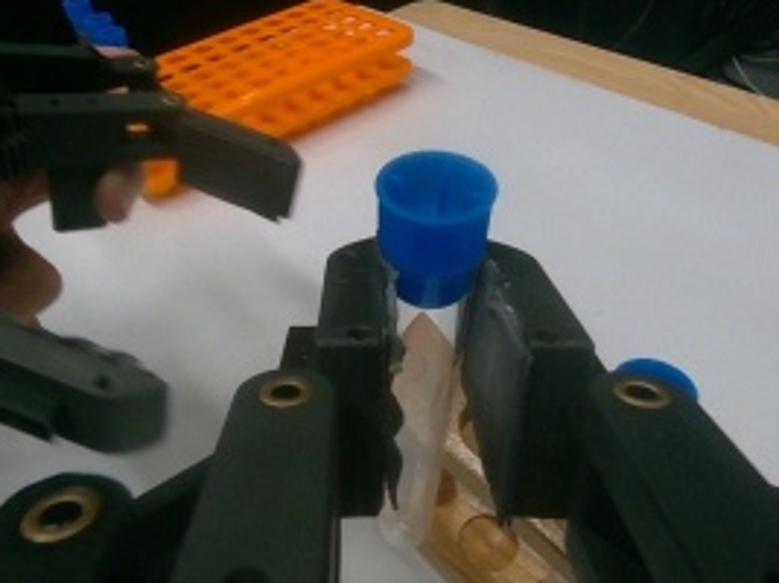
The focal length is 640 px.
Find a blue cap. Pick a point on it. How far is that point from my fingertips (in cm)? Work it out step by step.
Where the fingertips would meet: at (414, 298), depth ≈ 11.2 cm
Blue cap: at (436, 188), depth ≈ 8.2 cm
Ahead = object depth - fingertip depth = 8.2 - 11.2 = -3.0 cm
Right of the fingertips ≈ 0.0 cm
Down from the fingertips ≈ -1.6 cm
Distance = sqrt(ahead^2 + right^2 + down^2) = sqrt((-3.0)^2 + 0.0^2 + (-1.6)^2) = 3.4 cm
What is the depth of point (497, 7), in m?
1.662
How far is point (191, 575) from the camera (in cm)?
4.7
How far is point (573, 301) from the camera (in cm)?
31.6
